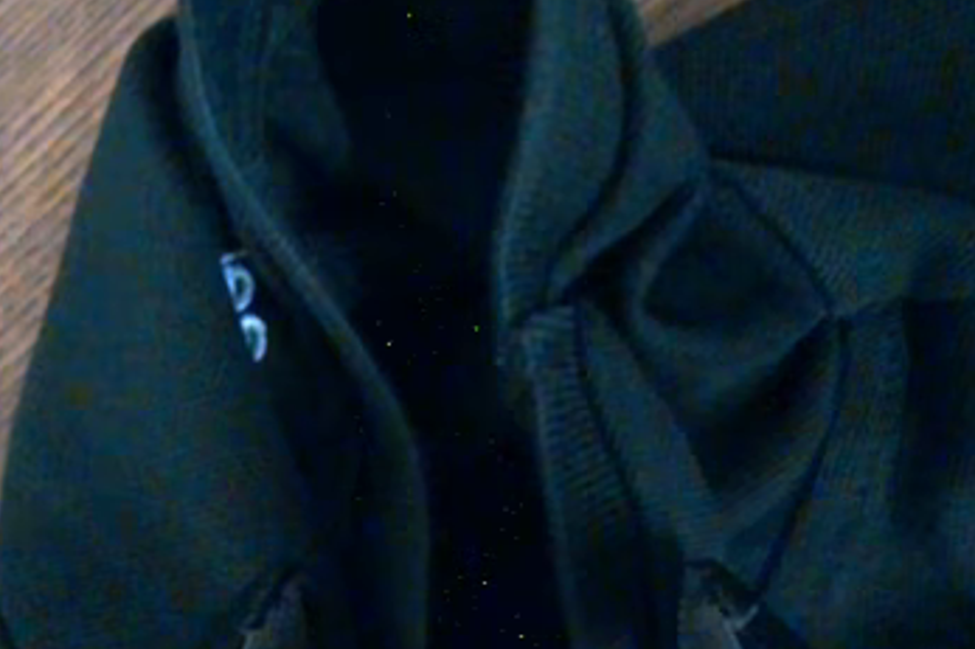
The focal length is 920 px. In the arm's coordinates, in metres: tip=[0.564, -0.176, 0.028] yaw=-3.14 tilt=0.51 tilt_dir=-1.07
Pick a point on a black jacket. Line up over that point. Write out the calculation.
Black jacket: pixel (717, 411)
Where the gripper would land: (528, 560)
Error right in the picture ~ 0.023 m
Error up in the picture ~ 0.018 m
Picture right, in the arm's axes = (cos(yaw), sin(yaw)) = (cos(-3.14), sin(-3.14)) = (-1.000, -0.002)
Picture up, in the arm's axes = (-sin(yaw), cos(yaw)) = (0.002, -1.000)
Move = error right * picture right + error up * picture up = 0.023 * (-1.000, -0.002) + 0.018 * (0.002, -1.000) = (-0.023, -0.018) m
New position = tip + move = (0.564, -0.176) + (-0.023, -0.018) = (0.541, -0.194) m
Length of the move = sqrt((-0.023)**2 + (-0.018)**2) = 0.029 m
Lined up before moving (within 0.02 m)? 0.029 >= 0.02, so no
